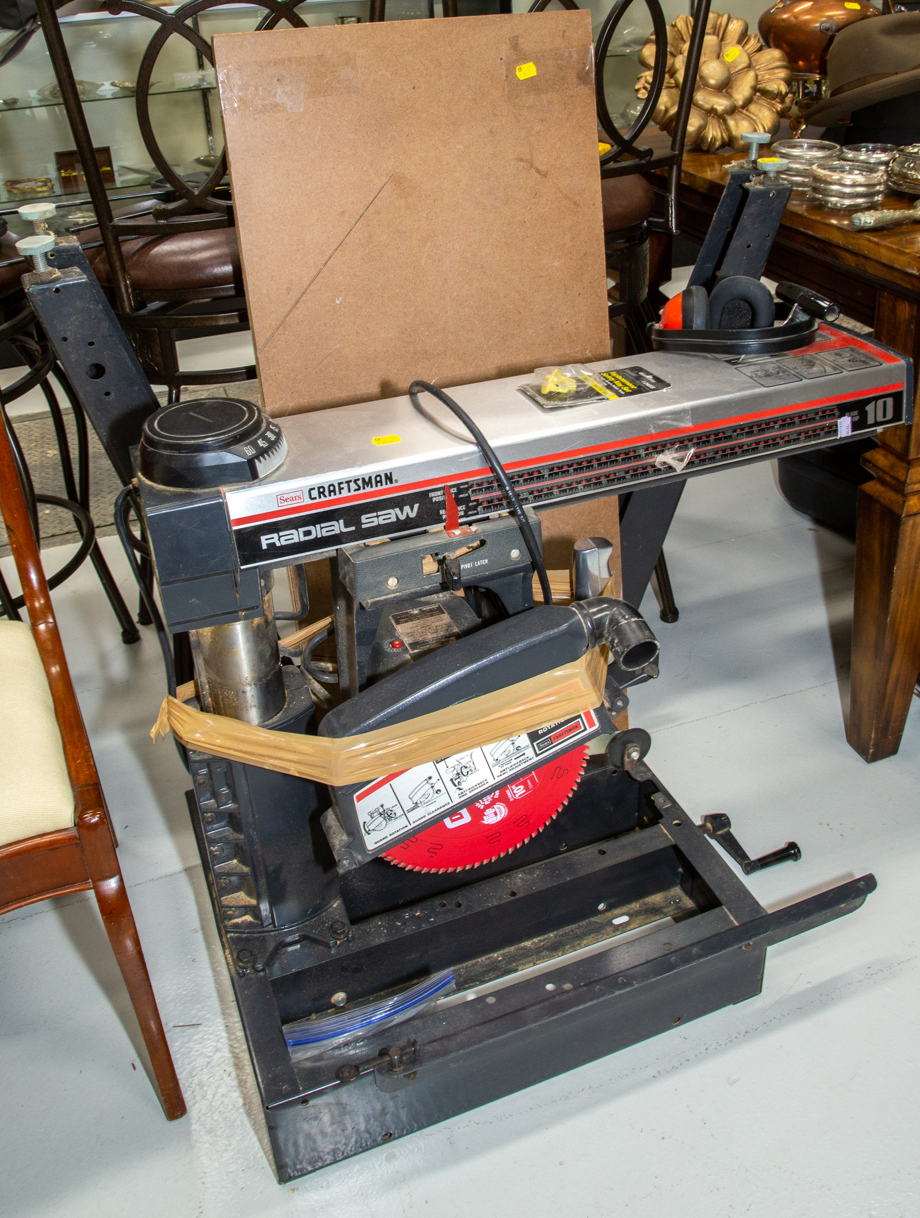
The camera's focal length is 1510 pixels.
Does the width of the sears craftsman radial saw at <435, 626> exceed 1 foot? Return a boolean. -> true
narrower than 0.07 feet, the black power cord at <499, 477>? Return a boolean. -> true
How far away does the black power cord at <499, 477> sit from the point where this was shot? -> 5.0 feet
